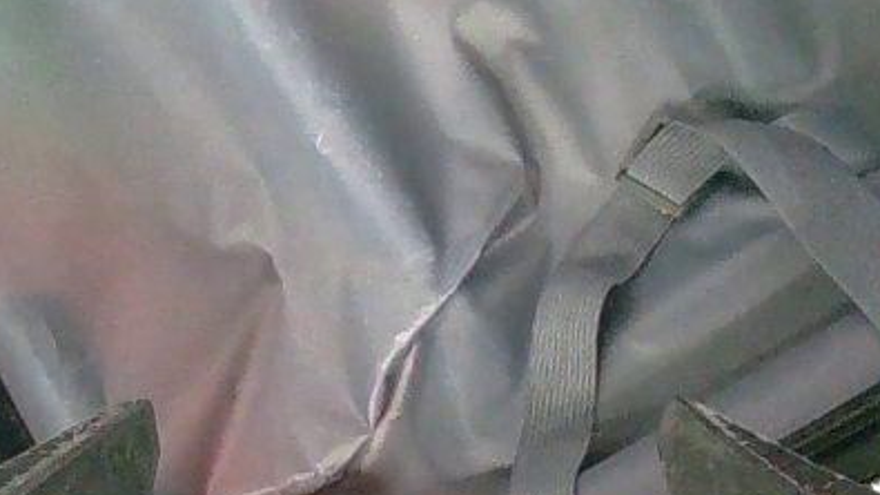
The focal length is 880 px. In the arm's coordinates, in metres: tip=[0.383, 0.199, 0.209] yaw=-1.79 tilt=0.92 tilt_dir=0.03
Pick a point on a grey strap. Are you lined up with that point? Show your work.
Grey strap: pixel (571, 357)
Spot straight below the gripper: (544, 364)
Error right in the picture ≈ 0.010 m
Error up in the picture ≈ 0.002 m
Picture right, in the arm's axes = (cos(yaw), sin(yaw)) = (cos(-1.79), sin(-1.79)) = (-0.217, -0.976)
Picture up, in the arm's axes = (-sin(yaw), cos(yaw)) = (0.976, -0.217)
Move = error right × picture right + error up × picture up = 0.010 × (-0.217, -0.976) + 0.002 × (0.976, -0.217) = (0.000, -0.010) m
Target = tip + move = (0.383, 0.199) + (0.000, -0.010) = (0.383, 0.189) m
Distance to move = √(0.000² + (-0.010)²) = 0.010 m
Lined up (within 0.02 m)? 0.010 < 0.02, so yes
